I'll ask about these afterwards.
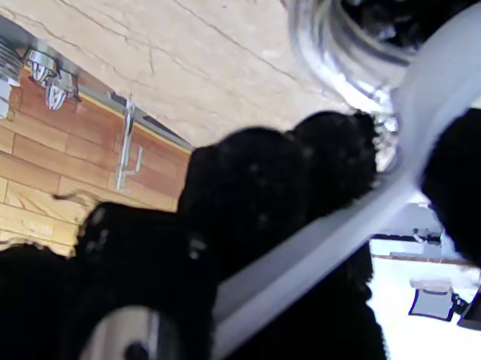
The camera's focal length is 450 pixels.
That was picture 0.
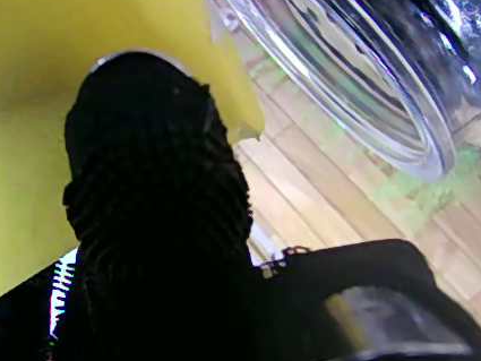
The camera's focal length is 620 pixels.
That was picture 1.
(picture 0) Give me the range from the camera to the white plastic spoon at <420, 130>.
90 millimetres

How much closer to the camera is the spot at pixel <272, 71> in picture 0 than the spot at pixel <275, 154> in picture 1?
284 millimetres

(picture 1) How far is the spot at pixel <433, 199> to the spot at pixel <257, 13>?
438 millimetres

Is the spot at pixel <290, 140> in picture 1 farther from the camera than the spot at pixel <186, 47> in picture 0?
yes

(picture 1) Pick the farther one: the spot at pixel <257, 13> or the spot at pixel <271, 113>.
the spot at pixel <271, 113>

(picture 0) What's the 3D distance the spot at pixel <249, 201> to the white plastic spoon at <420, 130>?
39 millimetres

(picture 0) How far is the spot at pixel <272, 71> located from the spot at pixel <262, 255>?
290 millimetres

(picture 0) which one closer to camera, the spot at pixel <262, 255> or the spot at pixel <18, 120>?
the spot at pixel <262, 255>

